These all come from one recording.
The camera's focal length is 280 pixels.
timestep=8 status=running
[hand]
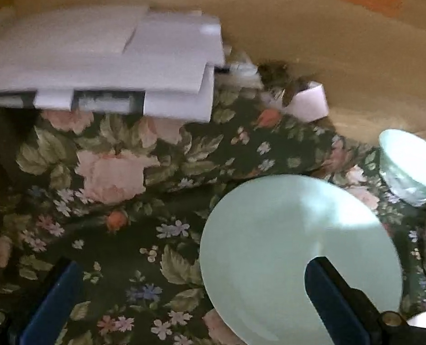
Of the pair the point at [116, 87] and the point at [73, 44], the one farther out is the point at [73, 44].
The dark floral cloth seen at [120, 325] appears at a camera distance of 0.167m.
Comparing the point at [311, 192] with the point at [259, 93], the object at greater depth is the point at [311, 192].
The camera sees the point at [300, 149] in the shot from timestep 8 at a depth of 0.250m.
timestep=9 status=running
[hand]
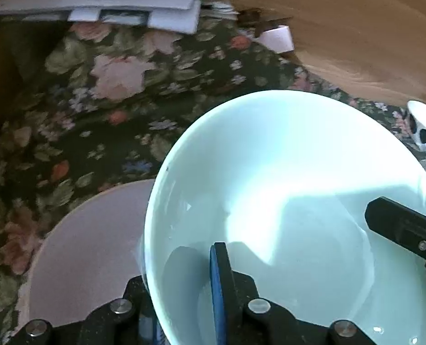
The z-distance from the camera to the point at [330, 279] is 0.131m.
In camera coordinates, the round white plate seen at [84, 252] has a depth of 0.136m.
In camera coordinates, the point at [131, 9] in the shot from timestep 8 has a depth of 0.226m.
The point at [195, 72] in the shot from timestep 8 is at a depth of 0.156m.
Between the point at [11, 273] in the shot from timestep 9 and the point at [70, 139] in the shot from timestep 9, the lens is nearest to the point at [11, 273] in the shot from timestep 9.
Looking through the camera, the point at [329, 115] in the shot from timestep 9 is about 0.136m away.
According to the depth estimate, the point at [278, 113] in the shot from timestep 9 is 0.133m from the camera.
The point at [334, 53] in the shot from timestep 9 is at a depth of 0.396m.
